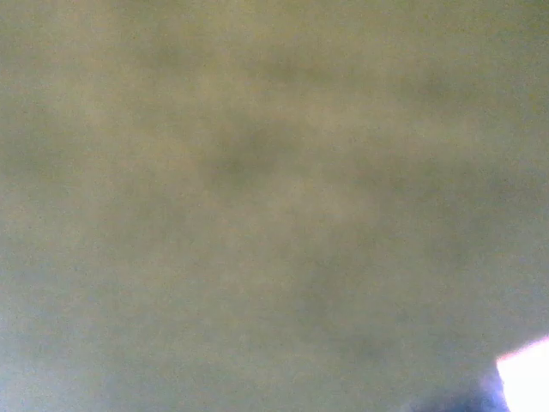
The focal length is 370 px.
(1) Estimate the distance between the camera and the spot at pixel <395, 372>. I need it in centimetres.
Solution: 1.9
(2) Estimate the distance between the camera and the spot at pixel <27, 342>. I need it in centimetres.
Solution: 2.0
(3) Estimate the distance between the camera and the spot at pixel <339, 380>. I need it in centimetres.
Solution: 2.0
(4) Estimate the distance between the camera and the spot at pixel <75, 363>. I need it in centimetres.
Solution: 2.0
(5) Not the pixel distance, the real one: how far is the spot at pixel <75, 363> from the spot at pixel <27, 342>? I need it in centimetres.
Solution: 0.3
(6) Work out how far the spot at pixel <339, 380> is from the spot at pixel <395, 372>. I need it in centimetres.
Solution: 0.3
